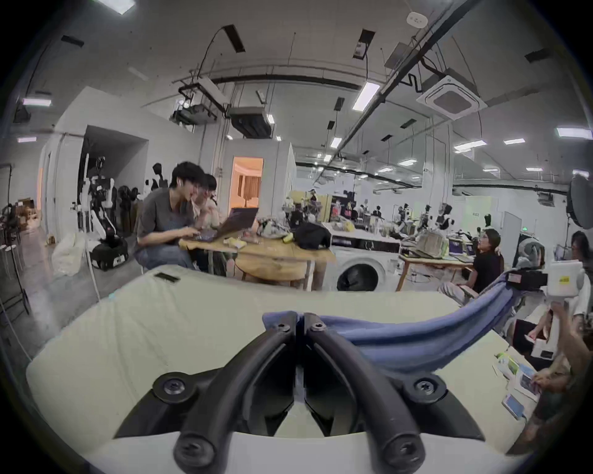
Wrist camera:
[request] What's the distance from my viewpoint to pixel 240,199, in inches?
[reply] Looks like 233.9 inches.
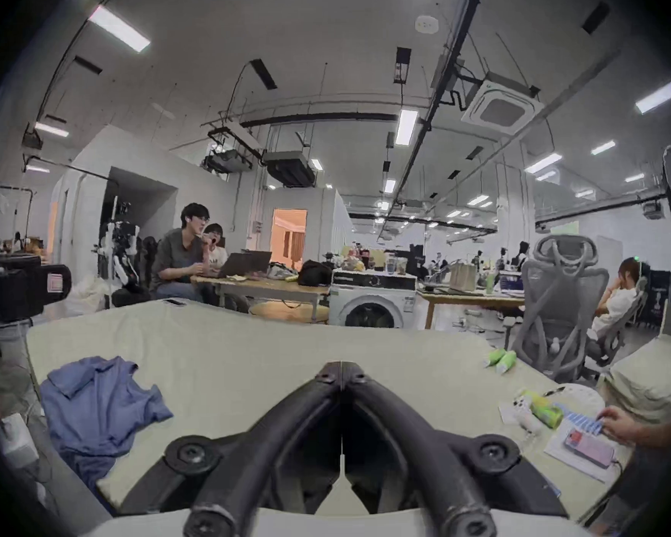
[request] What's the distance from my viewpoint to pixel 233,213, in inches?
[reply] Looks like 235.3 inches.
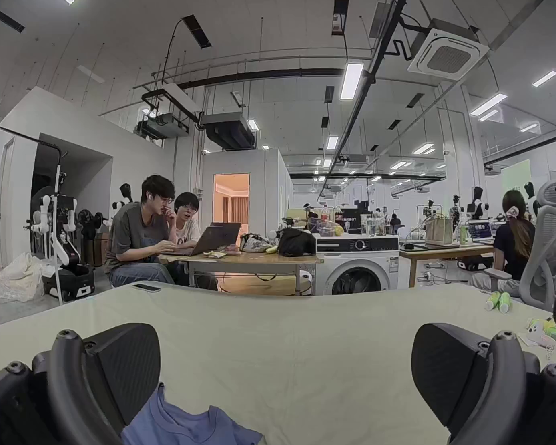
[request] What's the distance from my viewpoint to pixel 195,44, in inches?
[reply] Looks like 166.7 inches.
